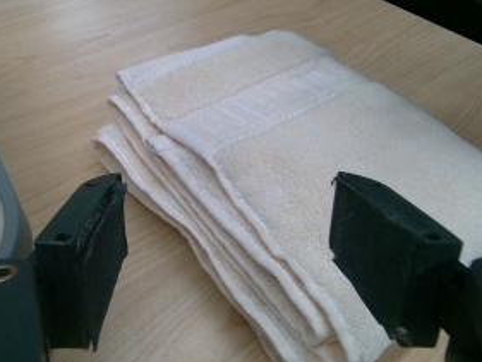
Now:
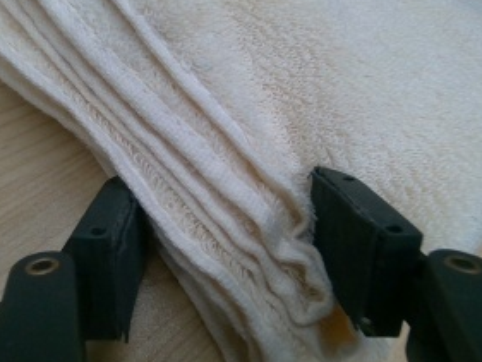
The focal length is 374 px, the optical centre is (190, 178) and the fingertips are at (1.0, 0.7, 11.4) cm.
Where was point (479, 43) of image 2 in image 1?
[434, 176]
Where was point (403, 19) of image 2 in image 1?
[381, 163]
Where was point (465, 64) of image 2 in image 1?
[424, 189]
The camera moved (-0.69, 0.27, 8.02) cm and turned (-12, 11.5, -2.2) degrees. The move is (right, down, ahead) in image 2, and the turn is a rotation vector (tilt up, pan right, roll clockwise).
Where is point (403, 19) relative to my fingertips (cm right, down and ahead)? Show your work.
Same point in image 1: (381, 163)
Lens distortion: small
Corrected for the turn = (381, 163) rotated by (12, -11.5, 2.2) degrees = (300, 92)
Disparity in x = 300 - 403 = -103 px
Pixels from centre = 300 - 190 = 110 px
Depth = (focal length * move right - pixels from centre * move ahead) / disparity = (374 * (-0.69) - 110 * 8.02) / (-103) = (-258.06 - 882.2) / (-103) = -1140.26 / (-103) = 11.1 cm
Right of the camera = (x - centre x) * depth / focal length = (403 - 190) * 11.1 / 374 = 6.3 cm
Down from the camera = (y - centre y) * depth / focal length = (19 - 178) * 11.1 / 374 = -4.7 cm
From the fingertips = (right, down, depth) - fingertips = (6.3, -4.7, 11.1) - (1.0, 0.7, 11.4) = (5.3, -5.4, -0.3) cm
Between the fingers? no
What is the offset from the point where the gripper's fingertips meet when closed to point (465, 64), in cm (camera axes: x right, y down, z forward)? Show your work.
Same point in image 1: (424, 189)
Lens distortion: small
Corrected for the turn = (424, 189) rotated by (12, -11.5, 2.2) degrees = (333, 119)
Disparity in x = 333 - 465 = -132 px
Pixels from centre = 333 - 190 = 143 px
Depth = (focal length * move right - pixels from centre * move ahead) / disparity = (374 * (-0.69) - 143 * 8.02) / (-132) = (-258.06 - 1146.86) / (-132) = -1404.92 / (-132) = 10.6 cm
Right of the camera = (x - centre x) * depth / focal length = (465 - 190) * 10.6 / 374 = 7.8 cm
Down from the camera = (y - centre y) * depth / focal length = (64 - 178) * 10.6 / 374 = -3.2 cm
From the fingertips = (right, down, depth) - fingertips = (7.8, -3.2, 10.6) - (1.0, 0.7, 11.4) = (6.8, -3.9, -0.8) cm
Between the fingers? no
